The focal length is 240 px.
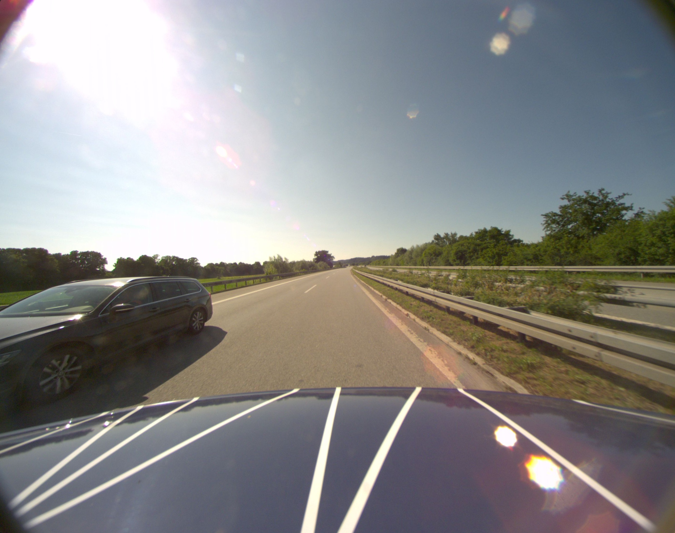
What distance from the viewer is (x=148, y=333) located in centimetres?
422

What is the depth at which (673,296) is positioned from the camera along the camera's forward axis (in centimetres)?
815

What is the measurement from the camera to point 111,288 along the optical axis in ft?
15.0

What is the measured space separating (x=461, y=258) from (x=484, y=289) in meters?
34.7

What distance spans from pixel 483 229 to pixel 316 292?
73.7 m

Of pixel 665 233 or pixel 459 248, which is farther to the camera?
pixel 459 248

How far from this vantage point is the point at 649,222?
1400cm

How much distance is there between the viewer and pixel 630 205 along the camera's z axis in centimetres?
2835

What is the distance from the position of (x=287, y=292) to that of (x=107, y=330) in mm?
12241

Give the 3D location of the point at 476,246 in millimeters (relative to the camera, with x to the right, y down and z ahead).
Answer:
(21597, -3557, 37300)

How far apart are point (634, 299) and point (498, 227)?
241ft

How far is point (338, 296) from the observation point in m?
13.0

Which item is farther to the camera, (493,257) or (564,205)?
(564,205)

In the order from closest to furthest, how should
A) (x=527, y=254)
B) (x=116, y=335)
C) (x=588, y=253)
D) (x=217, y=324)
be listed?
(x=116, y=335) → (x=217, y=324) → (x=588, y=253) → (x=527, y=254)

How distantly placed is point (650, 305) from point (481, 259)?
32.8m

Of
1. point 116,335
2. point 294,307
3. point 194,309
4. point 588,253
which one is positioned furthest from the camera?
point 588,253

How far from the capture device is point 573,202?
32.0 meters

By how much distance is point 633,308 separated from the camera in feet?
11.5

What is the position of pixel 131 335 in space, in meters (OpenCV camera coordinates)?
(-3.40, 1.09, 3.89)

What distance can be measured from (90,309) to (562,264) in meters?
29.1

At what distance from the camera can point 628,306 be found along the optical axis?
3.59 m

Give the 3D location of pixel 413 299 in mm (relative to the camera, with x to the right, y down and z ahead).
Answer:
(3043, 1251, 9640)

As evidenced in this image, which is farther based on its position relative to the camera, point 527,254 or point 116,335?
point 527,254
